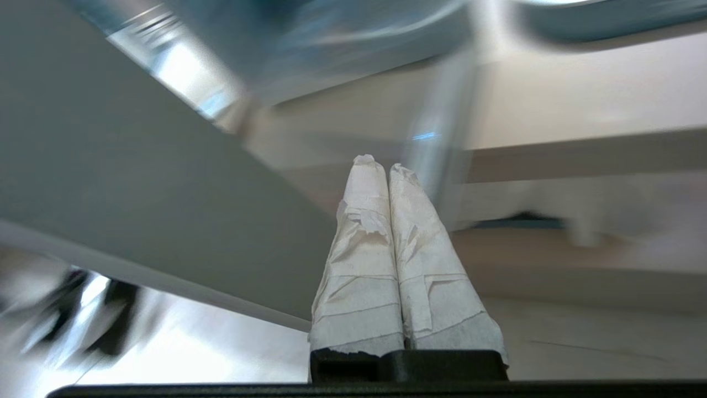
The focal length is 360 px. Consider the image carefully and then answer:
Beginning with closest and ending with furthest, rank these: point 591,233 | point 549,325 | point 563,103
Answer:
point 563,103 < point 591,233 < point 549,325

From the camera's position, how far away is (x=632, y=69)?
37.1cm

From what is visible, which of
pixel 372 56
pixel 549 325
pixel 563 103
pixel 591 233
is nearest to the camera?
pixel 563 103

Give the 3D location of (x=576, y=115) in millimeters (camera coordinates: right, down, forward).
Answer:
(238, -89, 377)

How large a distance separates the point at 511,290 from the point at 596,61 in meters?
0.735

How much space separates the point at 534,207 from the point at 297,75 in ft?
1.719

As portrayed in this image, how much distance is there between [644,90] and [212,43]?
540mm

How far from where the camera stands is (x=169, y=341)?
186.6 cm

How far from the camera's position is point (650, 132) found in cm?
33.7

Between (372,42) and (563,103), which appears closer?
(563,103)

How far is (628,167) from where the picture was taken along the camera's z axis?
39.7cm

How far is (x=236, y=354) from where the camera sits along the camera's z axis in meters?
1.623

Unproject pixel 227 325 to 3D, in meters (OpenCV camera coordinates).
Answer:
(-0.594, 0.601, 1.711)

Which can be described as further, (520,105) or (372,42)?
(372,42)

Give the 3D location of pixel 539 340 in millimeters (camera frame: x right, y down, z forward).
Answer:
(571, 430, 1087)

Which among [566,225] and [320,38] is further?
[566,225]

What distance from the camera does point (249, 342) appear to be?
5.284 feet

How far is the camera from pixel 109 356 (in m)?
1.932

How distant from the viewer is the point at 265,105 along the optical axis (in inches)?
24.75

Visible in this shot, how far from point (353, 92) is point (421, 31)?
13.7 centimetres

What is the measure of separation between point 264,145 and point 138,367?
6.203ft

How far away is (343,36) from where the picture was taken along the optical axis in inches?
21.32

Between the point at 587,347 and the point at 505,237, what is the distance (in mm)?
498
